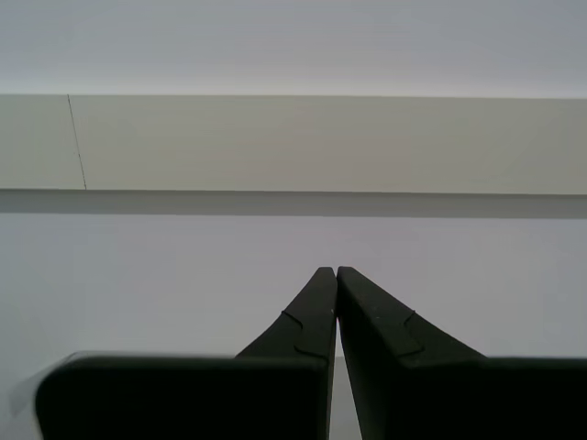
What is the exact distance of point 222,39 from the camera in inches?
14.08

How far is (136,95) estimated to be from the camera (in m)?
0.355

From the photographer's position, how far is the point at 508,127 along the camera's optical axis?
0.378 meters

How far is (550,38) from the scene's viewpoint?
36.2 cm

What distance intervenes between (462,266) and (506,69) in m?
0.232

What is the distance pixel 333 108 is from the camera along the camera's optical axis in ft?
1.198

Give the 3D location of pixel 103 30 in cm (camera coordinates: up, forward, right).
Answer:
(19.1, 35.3, -19.6)

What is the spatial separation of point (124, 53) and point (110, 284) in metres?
0.270

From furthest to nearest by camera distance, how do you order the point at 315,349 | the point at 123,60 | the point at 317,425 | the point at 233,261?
the point at 233,261 → the point at 123,60 → the point at 315,349 → the point at 317,425

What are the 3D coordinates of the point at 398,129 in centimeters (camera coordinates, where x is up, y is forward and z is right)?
(9.8, 37.6, 10.2)

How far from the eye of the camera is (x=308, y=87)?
0.373m

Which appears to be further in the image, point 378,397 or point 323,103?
point 323,103

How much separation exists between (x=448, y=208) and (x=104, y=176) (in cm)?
39.7

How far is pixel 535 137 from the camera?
0.382 m

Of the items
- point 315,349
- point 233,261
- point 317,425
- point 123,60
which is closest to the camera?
point 317,425

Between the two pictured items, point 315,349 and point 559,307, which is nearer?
point 315,349

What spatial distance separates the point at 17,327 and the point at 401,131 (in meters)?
0.530

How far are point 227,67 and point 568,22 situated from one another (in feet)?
1.128

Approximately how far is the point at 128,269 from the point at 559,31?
54.2 cm

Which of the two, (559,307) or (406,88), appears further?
(559,307)

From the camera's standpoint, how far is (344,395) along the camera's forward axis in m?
0.505

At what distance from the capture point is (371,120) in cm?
37.1

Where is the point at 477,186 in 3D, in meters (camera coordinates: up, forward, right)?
(0.041, 0.402, 0.198)
